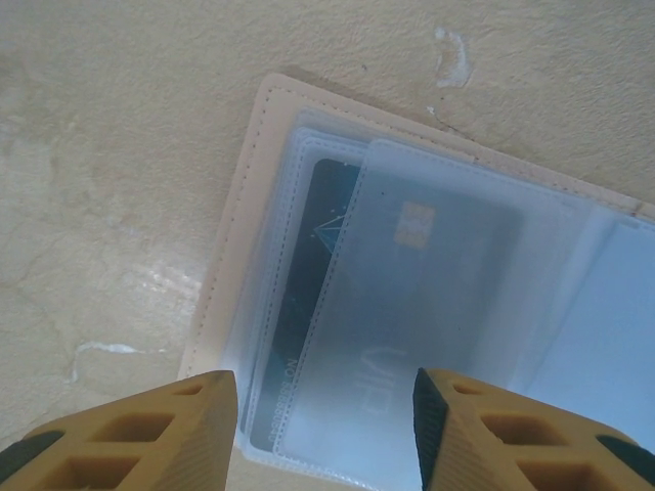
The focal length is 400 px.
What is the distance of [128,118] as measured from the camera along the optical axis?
0.375 ft

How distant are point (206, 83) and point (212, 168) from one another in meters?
0.023

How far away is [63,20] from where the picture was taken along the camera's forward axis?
11.1 cm

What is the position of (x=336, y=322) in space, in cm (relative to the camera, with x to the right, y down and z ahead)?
(0.3, 2.2, 11.1)

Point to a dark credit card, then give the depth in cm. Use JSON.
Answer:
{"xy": [307, 276], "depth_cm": 11.0}

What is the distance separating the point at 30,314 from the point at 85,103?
0.071 meters

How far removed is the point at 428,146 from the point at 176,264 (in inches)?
3.16

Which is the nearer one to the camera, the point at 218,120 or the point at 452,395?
the point at 452,395

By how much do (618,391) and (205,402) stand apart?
0.359ft

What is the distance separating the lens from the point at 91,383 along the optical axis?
0.134 meters

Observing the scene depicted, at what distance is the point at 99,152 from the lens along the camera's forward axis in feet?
0.385

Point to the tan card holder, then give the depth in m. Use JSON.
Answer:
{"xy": [241, 205], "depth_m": 0.114}

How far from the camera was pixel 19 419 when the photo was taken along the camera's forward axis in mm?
140

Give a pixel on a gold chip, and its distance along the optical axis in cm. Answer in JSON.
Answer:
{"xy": [415, 225], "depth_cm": 10.4}

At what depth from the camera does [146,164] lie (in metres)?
0.117

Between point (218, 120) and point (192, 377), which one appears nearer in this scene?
point (192, 377)

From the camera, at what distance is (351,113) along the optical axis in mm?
106

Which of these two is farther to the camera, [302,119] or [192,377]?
[302,119]

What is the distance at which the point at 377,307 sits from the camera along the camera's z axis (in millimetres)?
109

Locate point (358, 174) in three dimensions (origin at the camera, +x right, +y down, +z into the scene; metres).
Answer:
(0.009, -0.018, 0.104)
